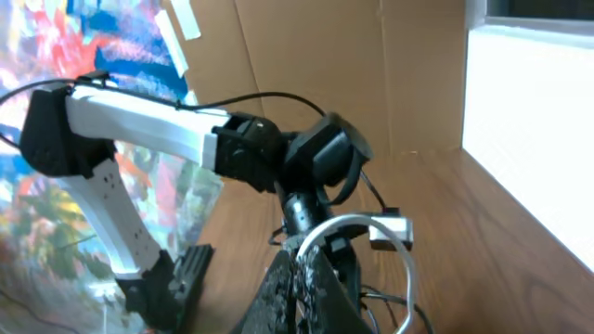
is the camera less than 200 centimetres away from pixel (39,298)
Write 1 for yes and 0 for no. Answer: 1
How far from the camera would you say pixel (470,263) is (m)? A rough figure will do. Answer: 0.57 metres
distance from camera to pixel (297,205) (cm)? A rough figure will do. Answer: 33 centimetres
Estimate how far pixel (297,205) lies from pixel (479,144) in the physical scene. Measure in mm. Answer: 740 millimetres
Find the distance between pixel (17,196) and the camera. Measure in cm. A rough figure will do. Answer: 115 centimetres
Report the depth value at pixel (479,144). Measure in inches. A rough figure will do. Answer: 33 inches
